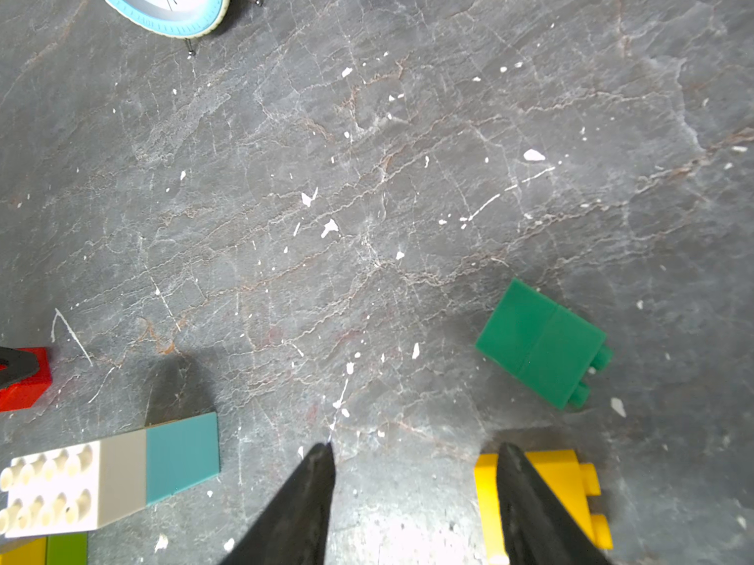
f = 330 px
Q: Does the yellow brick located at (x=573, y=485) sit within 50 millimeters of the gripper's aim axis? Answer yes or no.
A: No.
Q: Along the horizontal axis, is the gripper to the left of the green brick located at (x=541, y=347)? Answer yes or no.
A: Yes.
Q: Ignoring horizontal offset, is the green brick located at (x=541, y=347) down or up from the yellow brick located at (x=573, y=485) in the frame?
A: Up.
